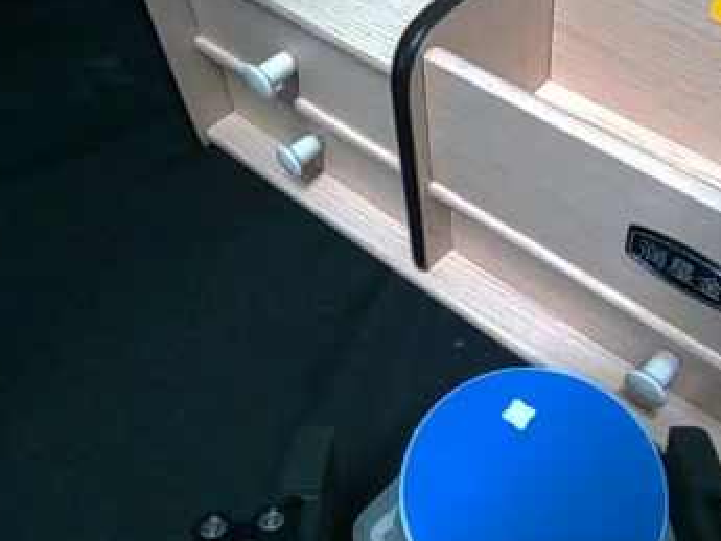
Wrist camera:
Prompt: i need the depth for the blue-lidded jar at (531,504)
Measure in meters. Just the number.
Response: 0.163

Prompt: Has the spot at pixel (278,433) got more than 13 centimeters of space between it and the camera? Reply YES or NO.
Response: YES

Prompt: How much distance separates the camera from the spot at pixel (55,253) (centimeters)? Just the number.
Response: 29.5

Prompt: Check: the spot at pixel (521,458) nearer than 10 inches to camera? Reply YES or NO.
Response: YES

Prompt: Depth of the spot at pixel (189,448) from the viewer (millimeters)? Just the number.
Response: 244

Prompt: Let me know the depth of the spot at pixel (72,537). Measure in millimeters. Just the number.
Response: 233

